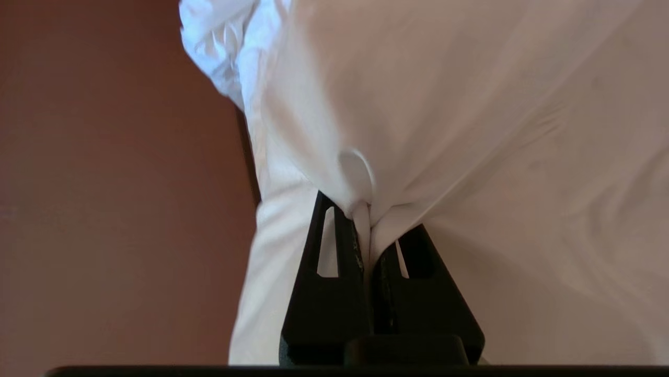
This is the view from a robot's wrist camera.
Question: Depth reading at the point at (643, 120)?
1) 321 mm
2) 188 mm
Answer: 1

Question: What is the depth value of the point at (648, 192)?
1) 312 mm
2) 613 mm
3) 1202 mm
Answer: 1

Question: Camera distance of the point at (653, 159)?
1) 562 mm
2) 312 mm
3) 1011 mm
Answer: 2

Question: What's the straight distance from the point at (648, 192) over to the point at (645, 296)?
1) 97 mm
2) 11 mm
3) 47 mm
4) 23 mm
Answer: 1

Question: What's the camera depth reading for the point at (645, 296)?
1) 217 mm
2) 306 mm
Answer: 2

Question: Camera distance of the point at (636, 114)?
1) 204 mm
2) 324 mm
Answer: 2

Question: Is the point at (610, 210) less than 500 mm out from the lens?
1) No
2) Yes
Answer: 2

